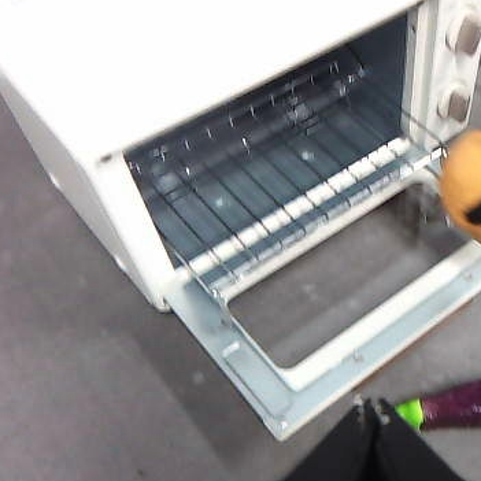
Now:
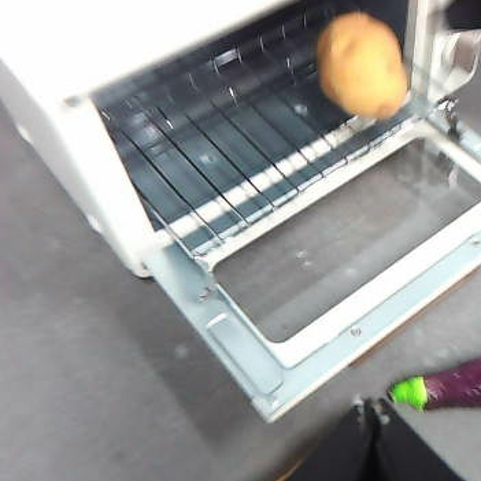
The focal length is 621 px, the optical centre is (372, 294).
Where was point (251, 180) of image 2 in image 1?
[262, 221]
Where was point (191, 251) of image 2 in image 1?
[207, 286]
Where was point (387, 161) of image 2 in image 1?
[388, 203]
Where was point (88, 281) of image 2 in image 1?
[113, 314]
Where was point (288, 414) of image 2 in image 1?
[296, 434]
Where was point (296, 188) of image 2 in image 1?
[303, 228]
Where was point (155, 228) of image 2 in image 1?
[175, 266]
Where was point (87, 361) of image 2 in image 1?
[111, 387]
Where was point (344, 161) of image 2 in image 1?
[347, 203]
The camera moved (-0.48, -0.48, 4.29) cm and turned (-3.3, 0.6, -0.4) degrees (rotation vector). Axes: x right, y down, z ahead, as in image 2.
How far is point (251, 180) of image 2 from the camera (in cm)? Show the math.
Match in image 1: (262, 221)
Lens distortion: small
With the camera's turn undone = (262, 221) rotated by (3.3, -0.6, 0.4) degrees = (255, 183)
Shift in x = 255 - 251 = 4 px, too small to triangulate
Estimated depth ≈ 49.2 cm
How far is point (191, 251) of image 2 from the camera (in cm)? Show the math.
Match in image 1: (207, 286)
Lens distortion: small
With the camera's turn undone = (207, 286) rotated by (3.3, -0.6, 0.4) degrees = (200, 249)
Shift in x = 200 - 191 = 9 px, too small to triangulate
Estimated depth ≈ 46.0 cm
